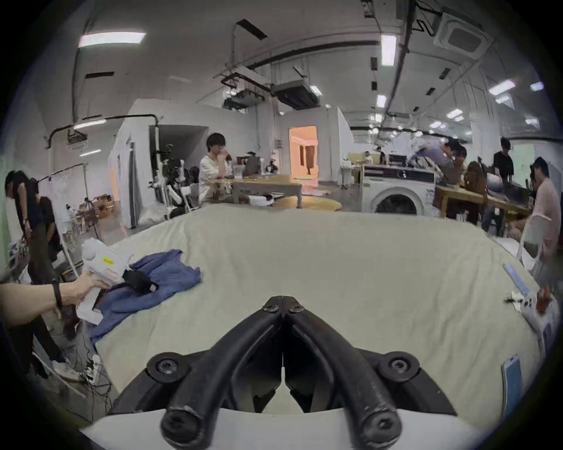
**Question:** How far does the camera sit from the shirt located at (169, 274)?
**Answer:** Roughly 40 centimeters.

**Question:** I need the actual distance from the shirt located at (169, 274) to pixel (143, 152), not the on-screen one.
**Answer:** Roughly 407 centimeters.

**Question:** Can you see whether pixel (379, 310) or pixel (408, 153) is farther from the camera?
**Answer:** Pixel (408, 153).

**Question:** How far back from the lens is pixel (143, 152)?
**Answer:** Roughly 270 centimeters.

